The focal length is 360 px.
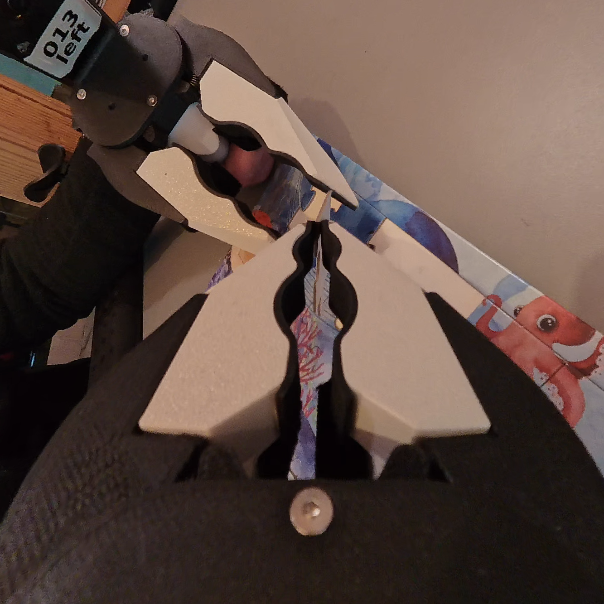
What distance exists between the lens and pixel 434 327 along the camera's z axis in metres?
0.085

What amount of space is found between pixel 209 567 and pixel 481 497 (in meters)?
0.037

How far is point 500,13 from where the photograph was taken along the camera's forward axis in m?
0.156

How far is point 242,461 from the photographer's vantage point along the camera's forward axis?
3.05 inches

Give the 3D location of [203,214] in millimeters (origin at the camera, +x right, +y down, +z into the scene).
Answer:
(-49, -46, 180)

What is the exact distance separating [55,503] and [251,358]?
0.121 ft

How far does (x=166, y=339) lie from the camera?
0.275ft

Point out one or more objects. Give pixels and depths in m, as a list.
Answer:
- white label [63,38]: 0.161 m

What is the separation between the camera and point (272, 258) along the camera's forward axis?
107mm

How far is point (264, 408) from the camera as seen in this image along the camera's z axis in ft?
0.233

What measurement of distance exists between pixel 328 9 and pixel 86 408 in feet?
1.049

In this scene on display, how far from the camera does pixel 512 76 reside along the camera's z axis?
14.7 centimetres

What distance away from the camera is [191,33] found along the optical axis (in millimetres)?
175

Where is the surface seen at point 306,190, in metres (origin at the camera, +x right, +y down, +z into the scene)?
(0.003, -0.078, 0.239)

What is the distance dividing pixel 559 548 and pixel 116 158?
22.0 cm
